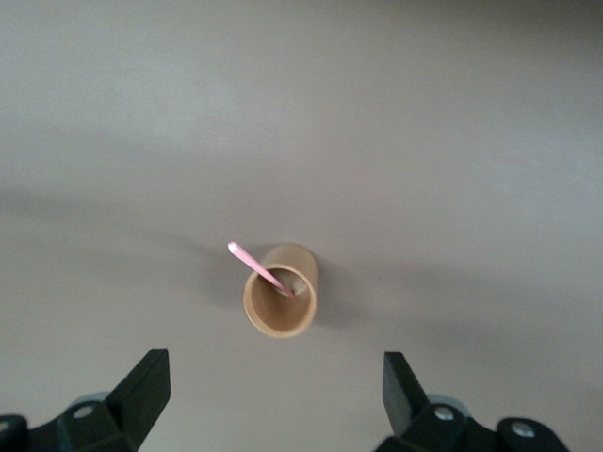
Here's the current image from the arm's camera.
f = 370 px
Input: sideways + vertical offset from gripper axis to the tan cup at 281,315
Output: left by 0.6 inches, down by 3.2 inches
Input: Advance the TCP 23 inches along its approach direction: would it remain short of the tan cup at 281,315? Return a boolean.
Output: false
